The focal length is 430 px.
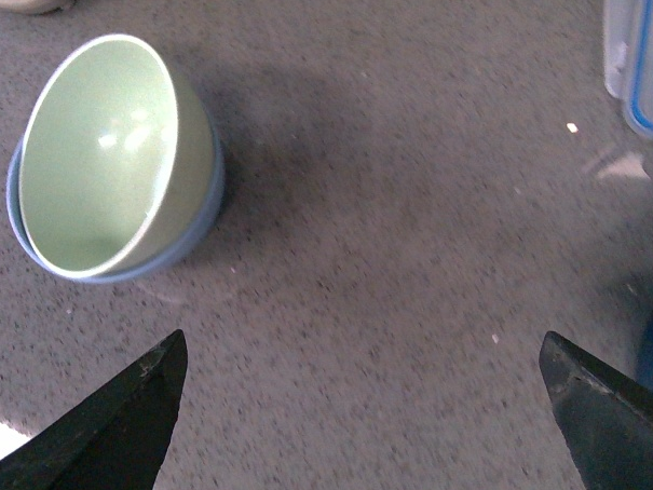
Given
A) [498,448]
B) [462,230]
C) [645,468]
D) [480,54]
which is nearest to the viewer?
[645,468]

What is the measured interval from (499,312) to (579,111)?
147 millimetres

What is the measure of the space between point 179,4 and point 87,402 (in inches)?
14.31

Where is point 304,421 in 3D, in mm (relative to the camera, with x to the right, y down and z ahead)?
(-13, 107, 260)

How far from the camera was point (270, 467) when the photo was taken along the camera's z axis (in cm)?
25.6

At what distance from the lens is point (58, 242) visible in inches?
9.72

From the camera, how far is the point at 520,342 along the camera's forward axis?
0.841 ft

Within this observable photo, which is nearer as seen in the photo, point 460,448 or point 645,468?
point 645,468

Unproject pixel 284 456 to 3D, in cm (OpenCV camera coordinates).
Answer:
(-2.5, 12.7, 25.7)

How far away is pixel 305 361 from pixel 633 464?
0.21m

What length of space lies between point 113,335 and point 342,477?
0.17 metres

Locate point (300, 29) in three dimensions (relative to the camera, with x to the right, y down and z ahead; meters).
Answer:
(-0.020, -0.165, 0.328)

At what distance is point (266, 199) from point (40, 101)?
148mm

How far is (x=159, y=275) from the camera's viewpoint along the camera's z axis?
0.29 meters

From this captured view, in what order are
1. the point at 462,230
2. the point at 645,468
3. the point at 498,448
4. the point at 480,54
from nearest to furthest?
the point at 645,468 → the point at 498,448 → the point at 462,230 → the point at 480,54

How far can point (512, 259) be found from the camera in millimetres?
269

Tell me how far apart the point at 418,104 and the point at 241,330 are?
0.20 meters

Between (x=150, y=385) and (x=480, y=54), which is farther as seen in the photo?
(x=480, y=54)

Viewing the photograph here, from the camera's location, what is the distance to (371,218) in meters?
0.28

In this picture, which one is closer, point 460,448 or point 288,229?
point 460,448

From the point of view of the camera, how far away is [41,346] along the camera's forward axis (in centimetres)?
29.0

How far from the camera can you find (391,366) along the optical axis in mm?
262

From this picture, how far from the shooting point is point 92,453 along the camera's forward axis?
6.4 centimetres
